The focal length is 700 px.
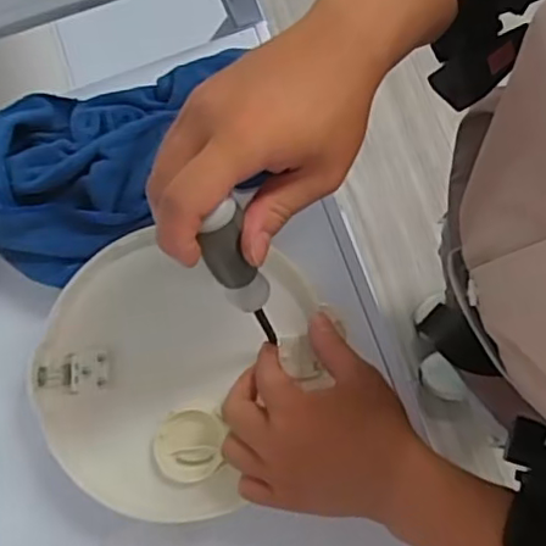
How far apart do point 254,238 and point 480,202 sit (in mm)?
126

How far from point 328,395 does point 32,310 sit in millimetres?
277

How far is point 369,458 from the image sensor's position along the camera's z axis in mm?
439

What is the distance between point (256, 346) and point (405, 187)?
107.0 centimetres

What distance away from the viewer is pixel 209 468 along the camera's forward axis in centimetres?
54.3

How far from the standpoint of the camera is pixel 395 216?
153.3cm

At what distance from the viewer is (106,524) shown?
565mm

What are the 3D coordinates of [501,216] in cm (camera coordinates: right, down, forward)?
(12.0, -2.9, 35.0)

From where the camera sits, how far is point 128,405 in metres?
0.557

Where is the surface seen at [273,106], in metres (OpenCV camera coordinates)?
(0.001, -0.079, 0.328)

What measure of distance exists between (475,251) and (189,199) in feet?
0.521

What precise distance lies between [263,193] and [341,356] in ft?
0.550

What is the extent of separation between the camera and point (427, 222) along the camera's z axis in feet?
5.072

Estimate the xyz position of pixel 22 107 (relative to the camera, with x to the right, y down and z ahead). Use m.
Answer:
(-0.196, -0.136, 0.596)

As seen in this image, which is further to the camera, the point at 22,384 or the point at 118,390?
the point at 22,384

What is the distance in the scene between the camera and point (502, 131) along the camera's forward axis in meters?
0.350

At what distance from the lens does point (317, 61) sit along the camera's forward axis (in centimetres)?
33.7

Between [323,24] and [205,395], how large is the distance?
12.15 inches

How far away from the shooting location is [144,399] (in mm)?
557
